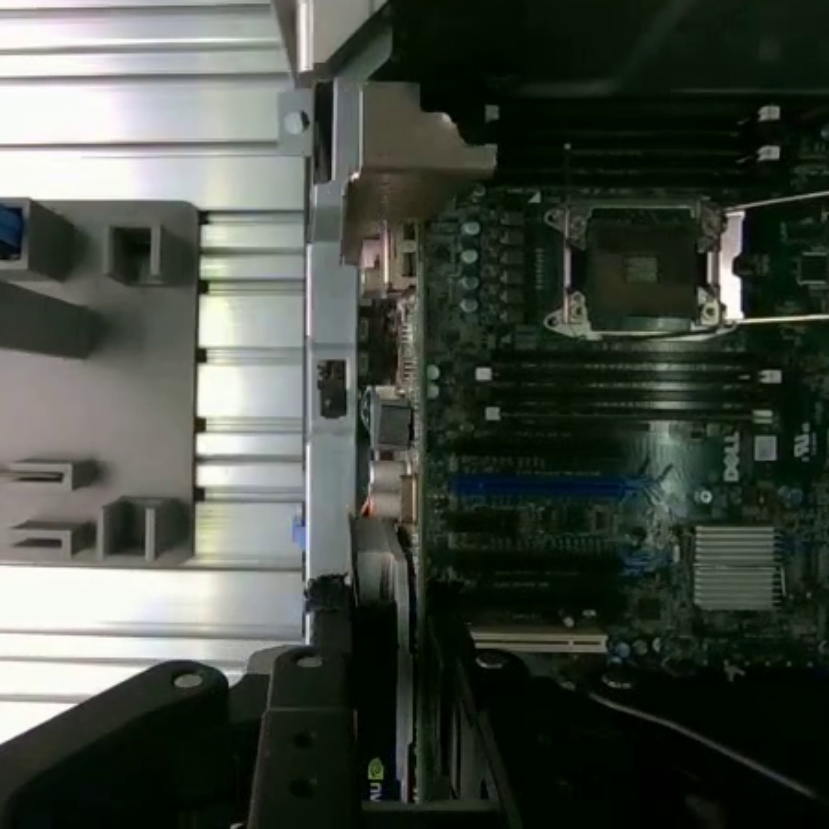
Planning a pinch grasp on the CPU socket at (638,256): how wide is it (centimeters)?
8
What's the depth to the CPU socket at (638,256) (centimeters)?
38
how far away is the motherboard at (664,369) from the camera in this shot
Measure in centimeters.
38
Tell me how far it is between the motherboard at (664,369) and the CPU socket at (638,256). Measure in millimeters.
61
